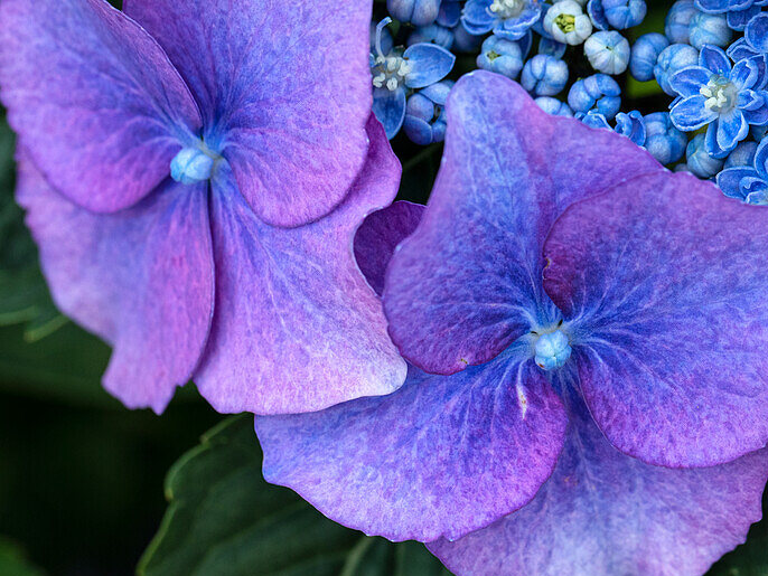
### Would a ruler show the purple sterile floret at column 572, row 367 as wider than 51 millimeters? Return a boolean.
False

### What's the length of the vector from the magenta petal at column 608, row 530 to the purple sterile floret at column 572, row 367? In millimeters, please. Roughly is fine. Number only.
14

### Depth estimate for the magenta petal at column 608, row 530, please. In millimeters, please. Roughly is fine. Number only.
136

